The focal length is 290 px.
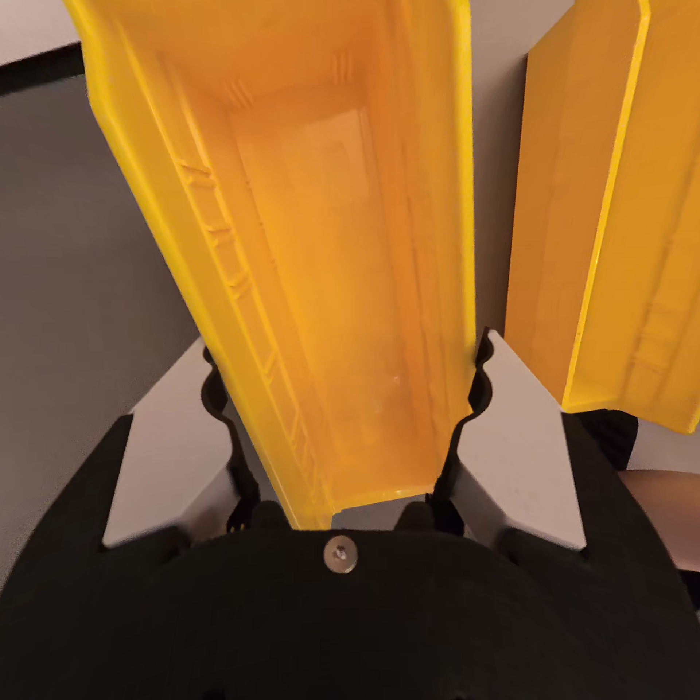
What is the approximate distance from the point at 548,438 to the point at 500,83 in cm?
25.3

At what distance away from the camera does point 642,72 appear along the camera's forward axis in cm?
20.4

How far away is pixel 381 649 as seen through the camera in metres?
0.041

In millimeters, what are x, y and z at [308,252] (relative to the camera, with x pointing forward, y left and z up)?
(199, 28, 66)

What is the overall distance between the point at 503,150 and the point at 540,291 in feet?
0.368

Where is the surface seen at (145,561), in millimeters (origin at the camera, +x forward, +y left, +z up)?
(53, 37, -38)

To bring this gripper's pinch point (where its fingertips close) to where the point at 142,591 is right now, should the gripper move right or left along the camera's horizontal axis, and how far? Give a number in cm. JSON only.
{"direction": "left", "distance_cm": 3.2}

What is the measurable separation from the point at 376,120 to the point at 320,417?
0.657 ft

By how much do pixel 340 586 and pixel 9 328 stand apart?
372mm

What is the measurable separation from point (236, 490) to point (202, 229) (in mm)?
100

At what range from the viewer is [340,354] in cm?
23.4

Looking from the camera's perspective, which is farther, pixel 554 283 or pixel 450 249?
pixel 554 283

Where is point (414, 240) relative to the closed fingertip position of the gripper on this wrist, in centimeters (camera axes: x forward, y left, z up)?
(0.0, -3.4, 4.3)

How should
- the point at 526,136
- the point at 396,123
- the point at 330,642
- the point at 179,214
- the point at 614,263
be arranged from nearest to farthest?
the point at 330,642, the point at 179,214, the point at 396,123, the point at 526,136, the point at 614,263

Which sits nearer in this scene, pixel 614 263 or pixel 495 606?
pixel 495 606

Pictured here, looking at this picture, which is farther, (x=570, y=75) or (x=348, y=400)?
(x=348, y=400)

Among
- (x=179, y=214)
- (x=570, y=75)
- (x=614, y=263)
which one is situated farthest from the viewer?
(x=614, y=263)

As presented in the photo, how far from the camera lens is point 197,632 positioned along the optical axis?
42mm

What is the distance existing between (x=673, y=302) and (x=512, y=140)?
0.550 ft

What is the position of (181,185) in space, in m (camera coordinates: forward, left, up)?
(0.110, 0.063, 0.062)

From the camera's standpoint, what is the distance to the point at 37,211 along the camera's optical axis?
0.223 m

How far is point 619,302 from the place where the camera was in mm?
252

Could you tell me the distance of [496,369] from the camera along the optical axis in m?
0.099

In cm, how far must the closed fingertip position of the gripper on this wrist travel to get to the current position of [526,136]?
19.7

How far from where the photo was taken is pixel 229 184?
14.9 cm

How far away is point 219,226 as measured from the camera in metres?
0.132

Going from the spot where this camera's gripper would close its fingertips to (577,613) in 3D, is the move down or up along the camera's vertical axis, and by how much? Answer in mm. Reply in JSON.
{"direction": "down", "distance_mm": 56}
